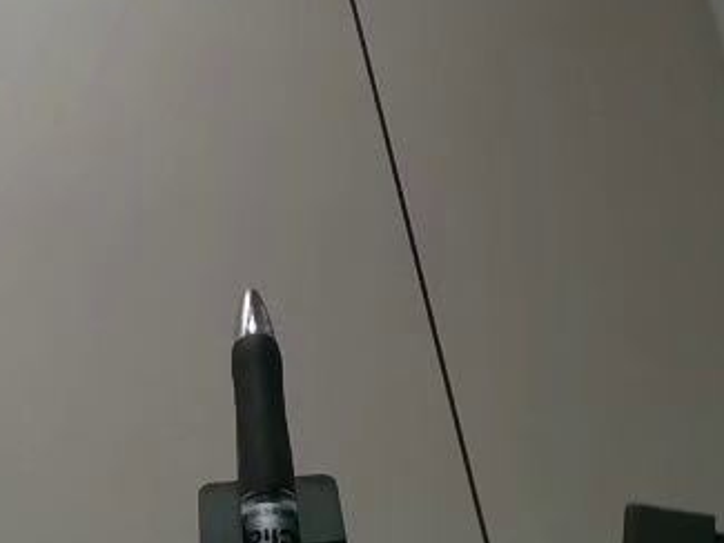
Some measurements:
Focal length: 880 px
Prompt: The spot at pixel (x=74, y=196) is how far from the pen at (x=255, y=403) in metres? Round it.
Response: 0.29 metres

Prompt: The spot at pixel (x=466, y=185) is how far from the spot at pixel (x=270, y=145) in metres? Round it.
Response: 0.15 metres

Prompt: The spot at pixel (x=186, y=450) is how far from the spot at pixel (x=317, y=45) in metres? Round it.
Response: 0.26 metres

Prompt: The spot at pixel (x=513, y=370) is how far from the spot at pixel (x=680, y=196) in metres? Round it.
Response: 0.24 metres

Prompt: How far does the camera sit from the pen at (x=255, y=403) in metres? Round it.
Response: 0.18 metres

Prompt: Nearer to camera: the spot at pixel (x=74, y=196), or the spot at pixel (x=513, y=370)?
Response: the spot at pixel (x=74, y=196)

